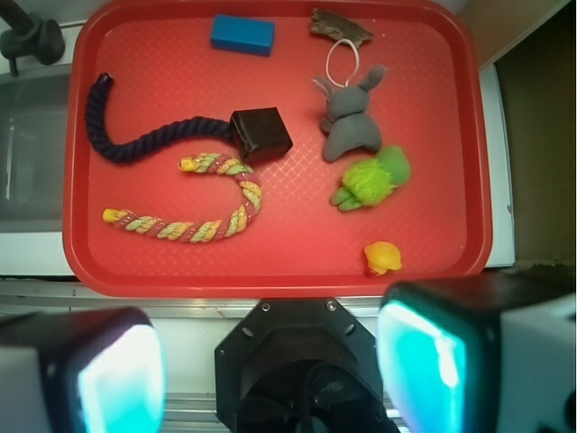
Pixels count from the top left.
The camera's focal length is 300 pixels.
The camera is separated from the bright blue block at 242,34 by 0.29 m.
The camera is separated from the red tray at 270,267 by 0.28 m.
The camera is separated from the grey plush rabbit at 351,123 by 0.27 m.
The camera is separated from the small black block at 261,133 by 0.25 m.
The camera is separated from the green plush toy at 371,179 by 0.27 m.
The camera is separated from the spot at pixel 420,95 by 0.30 m.
